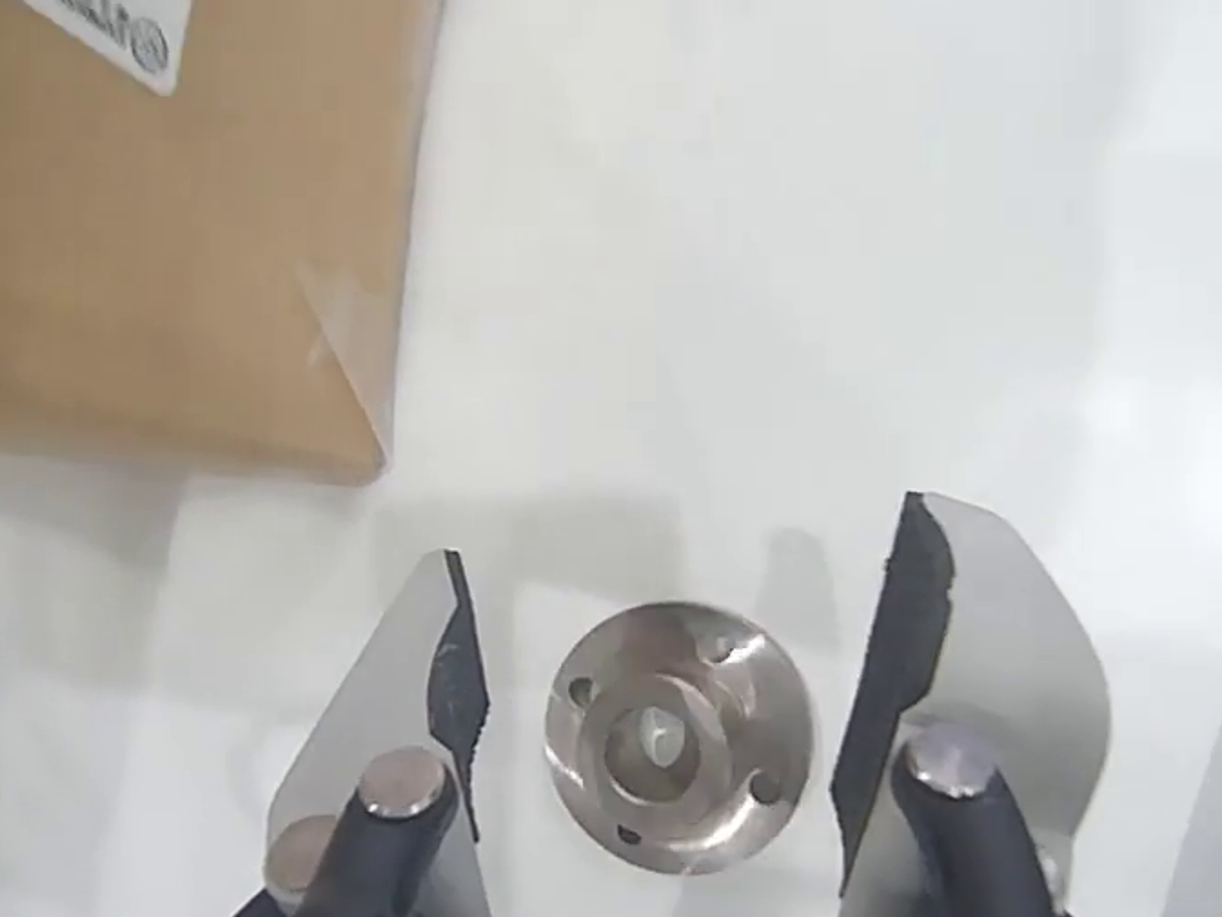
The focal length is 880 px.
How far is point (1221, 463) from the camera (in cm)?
16.1
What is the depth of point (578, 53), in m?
0.193
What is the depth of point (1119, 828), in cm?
16.7
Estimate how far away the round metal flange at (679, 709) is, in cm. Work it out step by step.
Physical size ≈ 5.5 cm
Edges: (679, 601), (679, 872)
Apparent size = 872 - 601 = 271 px
Distance = focal length · physical size / apparent size = 880 · 5.5 / 271 = 17.9 cm
